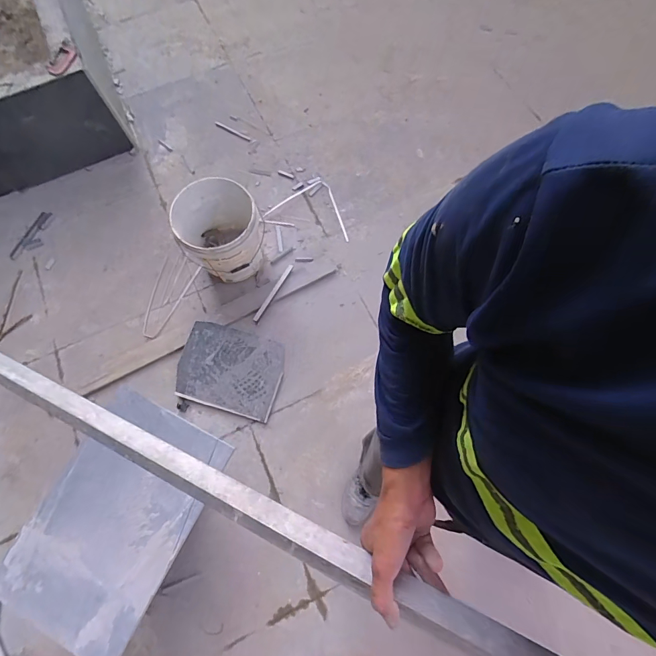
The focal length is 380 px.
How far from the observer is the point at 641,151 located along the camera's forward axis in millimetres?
137

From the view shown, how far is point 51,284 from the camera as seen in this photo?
172.8 centimetres

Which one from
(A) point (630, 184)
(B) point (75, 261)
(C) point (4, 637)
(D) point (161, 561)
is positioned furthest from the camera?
(B) point (75, 261)

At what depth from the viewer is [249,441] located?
145.6cm

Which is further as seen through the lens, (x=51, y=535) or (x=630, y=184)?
(x=51, y=535)

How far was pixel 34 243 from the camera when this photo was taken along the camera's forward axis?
1.807 m

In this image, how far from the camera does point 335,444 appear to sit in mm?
1450

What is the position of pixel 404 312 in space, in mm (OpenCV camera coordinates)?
(74, -15, 374)

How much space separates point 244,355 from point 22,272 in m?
1.150

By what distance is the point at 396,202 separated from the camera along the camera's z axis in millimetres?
1832

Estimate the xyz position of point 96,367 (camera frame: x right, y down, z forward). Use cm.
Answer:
(-96.9, 16.7, 160.8)

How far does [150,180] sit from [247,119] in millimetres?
609

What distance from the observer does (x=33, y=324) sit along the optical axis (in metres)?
1.676

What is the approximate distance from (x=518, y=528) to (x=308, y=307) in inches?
53.20

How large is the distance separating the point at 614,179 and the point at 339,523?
1388mm

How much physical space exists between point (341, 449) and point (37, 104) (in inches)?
75.86

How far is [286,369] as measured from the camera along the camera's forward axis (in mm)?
1536

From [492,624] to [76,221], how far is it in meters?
2.121

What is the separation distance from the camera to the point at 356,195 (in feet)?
6.084

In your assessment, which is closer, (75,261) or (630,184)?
(630,184)

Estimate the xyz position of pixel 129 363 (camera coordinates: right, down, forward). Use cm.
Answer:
(-79.4, 14.1, 153.0)

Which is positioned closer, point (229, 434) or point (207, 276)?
point (229, 434)

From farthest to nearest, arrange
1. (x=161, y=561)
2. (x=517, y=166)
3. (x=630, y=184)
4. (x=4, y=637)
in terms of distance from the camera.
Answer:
(x=4, y=637) → (x=161, y=561) → (x=517, y=166) → (x=630, y=184)
